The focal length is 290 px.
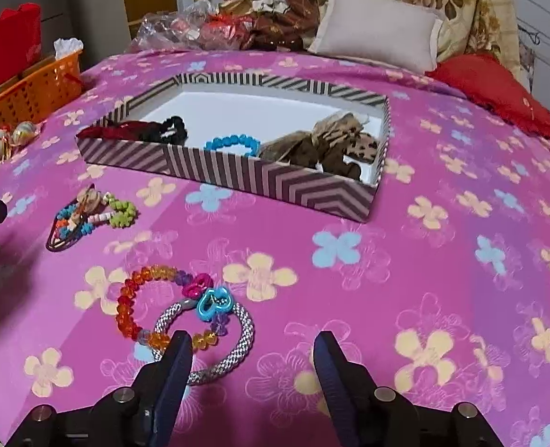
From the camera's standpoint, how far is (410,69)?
74.2 centimetres

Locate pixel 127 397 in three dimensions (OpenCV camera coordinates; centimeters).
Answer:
(-4.1, 4.8, 6.4)

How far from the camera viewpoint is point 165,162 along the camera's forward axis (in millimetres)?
253

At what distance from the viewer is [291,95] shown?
1.288 ft

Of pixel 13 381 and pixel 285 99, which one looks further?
pixel 285 99

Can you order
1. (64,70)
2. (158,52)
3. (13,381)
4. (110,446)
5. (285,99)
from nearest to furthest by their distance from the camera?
(110,446) → (13,381) → (285,99) → (64,70) → (158,52)

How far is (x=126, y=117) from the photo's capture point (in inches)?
13.61

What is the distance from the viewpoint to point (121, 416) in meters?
0.056

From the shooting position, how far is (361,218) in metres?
0.218

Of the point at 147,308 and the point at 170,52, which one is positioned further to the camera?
the point at 170,52

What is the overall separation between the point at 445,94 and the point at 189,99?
54.0 centimetres

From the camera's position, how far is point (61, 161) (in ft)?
1.034

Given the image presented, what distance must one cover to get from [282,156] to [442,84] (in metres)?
0.541

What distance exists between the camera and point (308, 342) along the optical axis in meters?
0.153

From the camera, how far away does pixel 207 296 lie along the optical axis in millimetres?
163

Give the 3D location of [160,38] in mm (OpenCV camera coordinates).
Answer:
(-360, -642, 788)

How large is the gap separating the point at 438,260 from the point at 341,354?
14.5 cm

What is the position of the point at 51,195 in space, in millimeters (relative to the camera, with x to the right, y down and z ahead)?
(-251, -42, 260)

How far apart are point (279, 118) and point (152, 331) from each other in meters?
0.292

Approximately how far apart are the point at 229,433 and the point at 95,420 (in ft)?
0.280

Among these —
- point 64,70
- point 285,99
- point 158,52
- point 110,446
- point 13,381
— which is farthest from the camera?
point 158,52

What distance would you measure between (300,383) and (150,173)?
0.239m

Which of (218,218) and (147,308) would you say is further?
(218,218)
